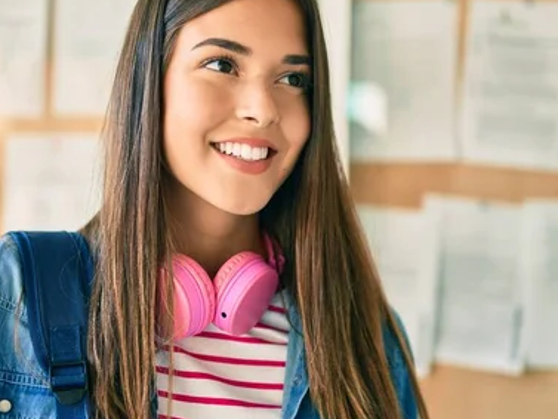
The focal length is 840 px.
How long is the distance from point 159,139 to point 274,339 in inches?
12.4

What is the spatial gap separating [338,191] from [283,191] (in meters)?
0.09

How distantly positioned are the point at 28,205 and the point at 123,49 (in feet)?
3.15

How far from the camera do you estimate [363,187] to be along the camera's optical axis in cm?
186

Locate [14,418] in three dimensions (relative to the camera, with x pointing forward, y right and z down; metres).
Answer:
(1.00, -0.31, 0.25)

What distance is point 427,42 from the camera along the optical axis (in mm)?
1837

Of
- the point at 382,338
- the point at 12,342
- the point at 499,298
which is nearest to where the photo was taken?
the point at 12,342

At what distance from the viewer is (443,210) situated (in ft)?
6.02

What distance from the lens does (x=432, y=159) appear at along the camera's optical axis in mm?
1842

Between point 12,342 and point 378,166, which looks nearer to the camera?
point 12,342

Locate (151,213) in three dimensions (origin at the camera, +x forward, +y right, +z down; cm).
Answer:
(106, -16, 1)

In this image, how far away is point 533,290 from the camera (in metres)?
1.81

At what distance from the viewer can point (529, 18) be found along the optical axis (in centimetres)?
181

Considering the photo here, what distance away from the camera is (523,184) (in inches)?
71.4

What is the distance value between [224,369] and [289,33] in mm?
446

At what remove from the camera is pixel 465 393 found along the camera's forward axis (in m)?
1.82

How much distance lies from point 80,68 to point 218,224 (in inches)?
37.6

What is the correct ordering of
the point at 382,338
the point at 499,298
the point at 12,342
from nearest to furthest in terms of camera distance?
1. the point at 12,342
2. the point at 382,338
3. the point at 499,298

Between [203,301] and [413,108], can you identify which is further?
[413,108]

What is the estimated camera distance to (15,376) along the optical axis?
1.00m

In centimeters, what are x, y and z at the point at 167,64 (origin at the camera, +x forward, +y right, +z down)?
(107, -14, -18)

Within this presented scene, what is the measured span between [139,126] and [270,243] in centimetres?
28
